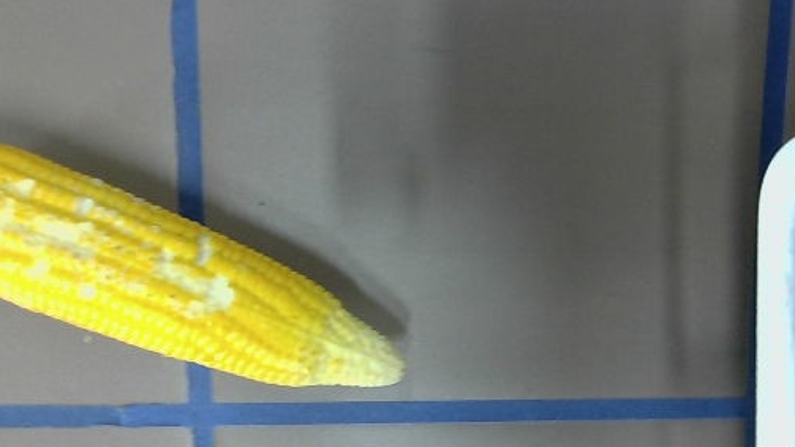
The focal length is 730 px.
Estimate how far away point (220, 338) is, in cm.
26.0
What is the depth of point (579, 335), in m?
0.32
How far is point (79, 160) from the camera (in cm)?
28.9
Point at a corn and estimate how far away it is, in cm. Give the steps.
Location: (84, 253)
Edge pixels: (156, 350), (204, 228)
Size in pixels = √((204 - 156)² + (350 - 228)²) = 131 px
Real size ≈ 4.6 cm
Depth = focal length × real size / size in pixels = 730 × 4.6 / 131 = 25.6 cm
